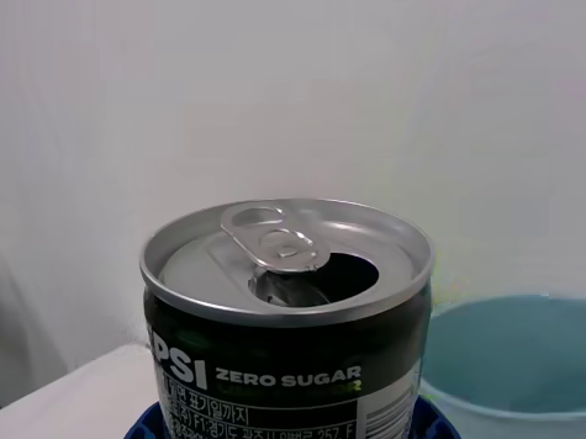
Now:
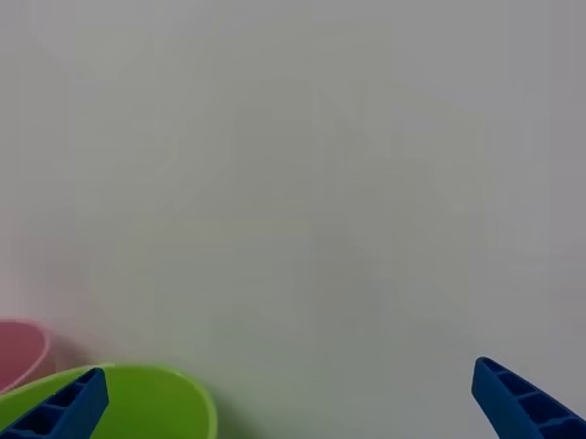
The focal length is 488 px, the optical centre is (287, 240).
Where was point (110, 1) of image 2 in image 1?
[339, 53]
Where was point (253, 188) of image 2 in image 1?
[436, 153]
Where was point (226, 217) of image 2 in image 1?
[417, 175]
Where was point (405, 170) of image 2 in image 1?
[534, 130]
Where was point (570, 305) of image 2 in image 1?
out of view
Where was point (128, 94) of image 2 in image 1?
[350, 107]
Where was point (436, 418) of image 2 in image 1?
[566, 285]
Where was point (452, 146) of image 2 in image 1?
[563, 112]
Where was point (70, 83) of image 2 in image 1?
[308, 105]
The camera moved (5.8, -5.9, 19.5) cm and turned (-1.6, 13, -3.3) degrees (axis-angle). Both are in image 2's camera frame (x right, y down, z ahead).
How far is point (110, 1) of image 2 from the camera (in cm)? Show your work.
Match in image 1: (339, 53)
Lens distortion: small
With the camera's turn undone = (339, 53) rotated by (1.6, -13, 3.3) degrees = (239, 37)
Parallax in x = 239 − 110 = 129 px
Pixels from centre = 239 − 287 = -48 px
Depth = (focal length × move right − pixels from centre × move ahead) / parallax = (488 × 5.8 − (-48) × 19.5) / 129 = (2830.4 − (-936)) / 129 = 3766.4 / 129 = 29.2 cm
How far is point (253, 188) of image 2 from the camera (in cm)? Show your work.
Match in image 1: (436, 153)
Lens distortion: small
With the camera's turn undone = (436, 153) rotated by (1.6, -13, 3.3) degrees = (326, 148)
Parallax in x = 326 − 253 = 73 px
Pixels from centre = 326 − 287 = 39 px
Depth = (focal length × move right − pixels from centre × move ahead) / parallax = (488 × 5.8 − 39 × 19.5) / 73 = (2830.4 − 760.5) / 73 = 2069.9 / 73 = 28.4 cm
